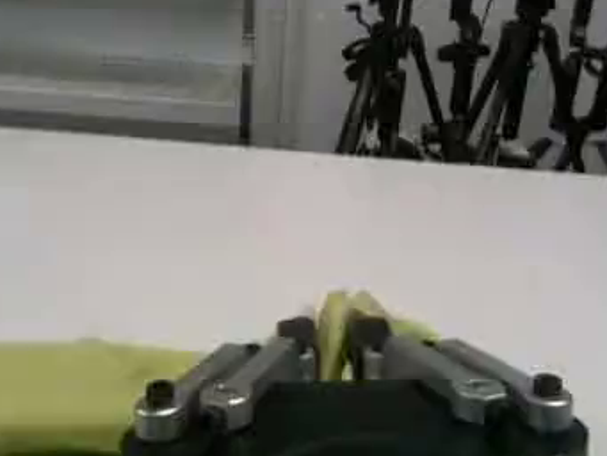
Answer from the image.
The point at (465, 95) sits 1.128 m from the camera.
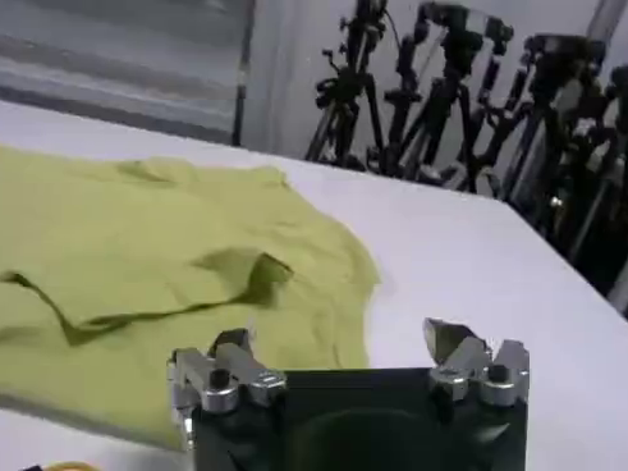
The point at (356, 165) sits 1.131 m from the camera.
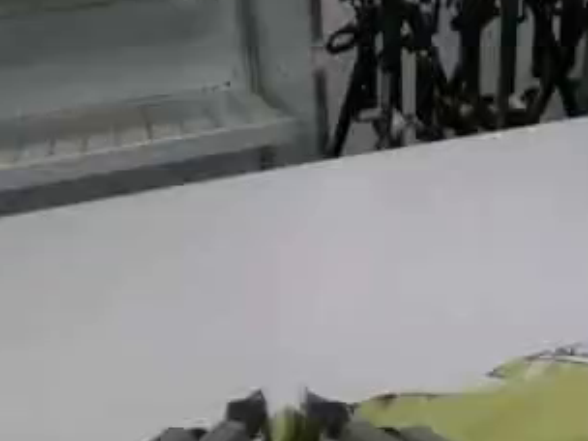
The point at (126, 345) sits 0.363 m from the camera.
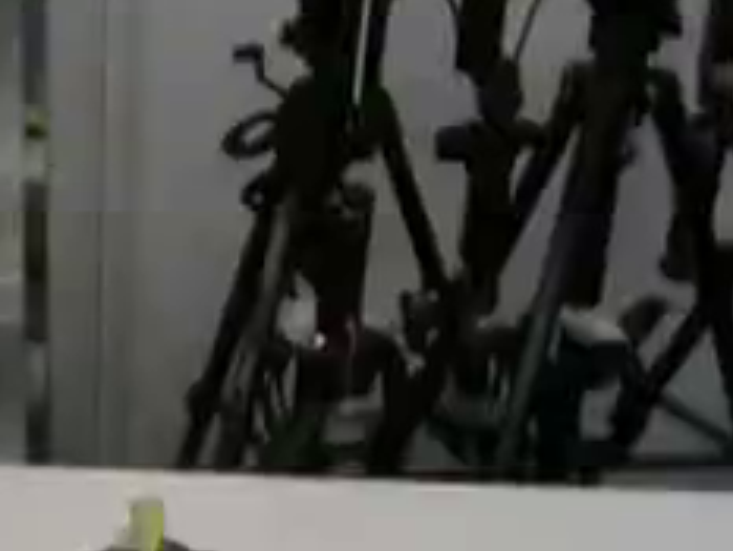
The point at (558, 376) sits 1.071 m from the camera.
